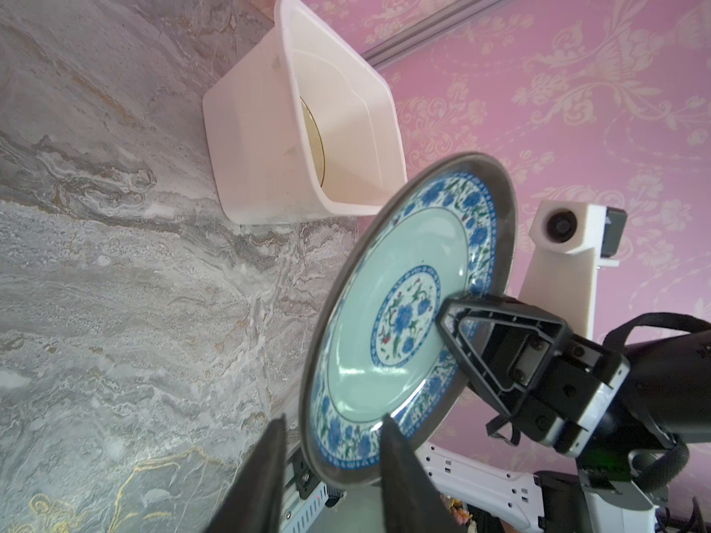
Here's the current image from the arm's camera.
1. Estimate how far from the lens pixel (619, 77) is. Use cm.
57.9cm
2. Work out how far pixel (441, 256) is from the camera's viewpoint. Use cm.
15.3cm
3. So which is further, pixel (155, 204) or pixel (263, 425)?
pixel (263, 425)
